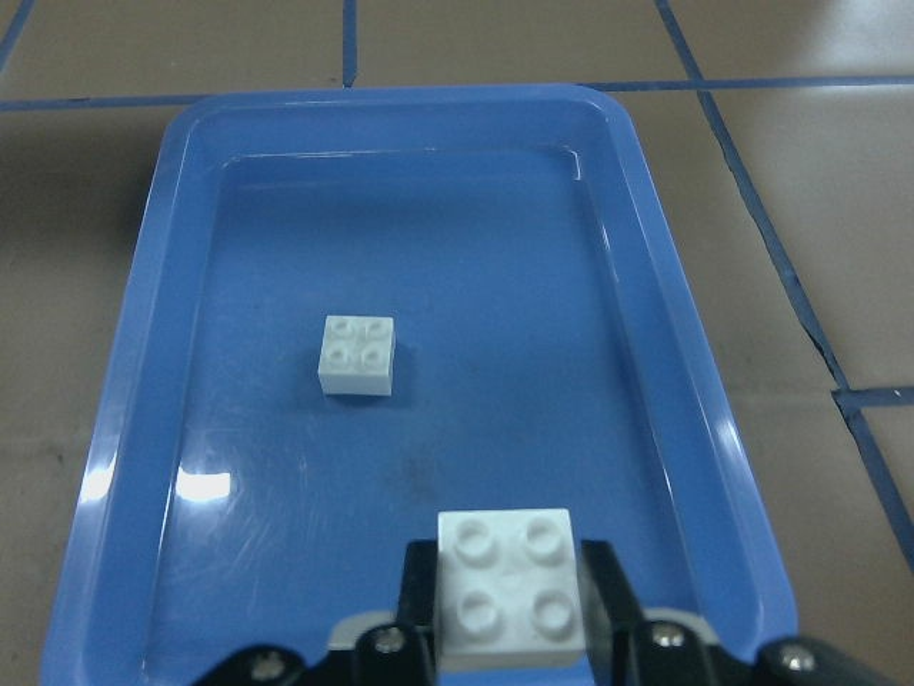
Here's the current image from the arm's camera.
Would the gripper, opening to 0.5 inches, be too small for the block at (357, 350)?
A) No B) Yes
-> B) Yes
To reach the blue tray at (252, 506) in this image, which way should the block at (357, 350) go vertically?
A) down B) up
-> A) down
